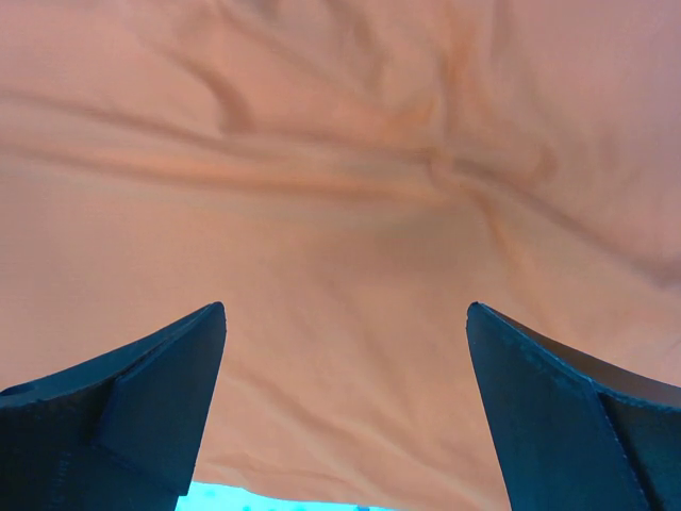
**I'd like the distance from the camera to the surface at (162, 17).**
21.2 centimeters

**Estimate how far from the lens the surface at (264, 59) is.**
21.0 centimeters

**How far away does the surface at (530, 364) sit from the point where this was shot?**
9.8 centimeters

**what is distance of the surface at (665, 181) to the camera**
19.8 centimeters

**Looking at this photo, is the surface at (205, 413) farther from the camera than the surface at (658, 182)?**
No

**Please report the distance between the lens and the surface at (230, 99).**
21.9 centimeters

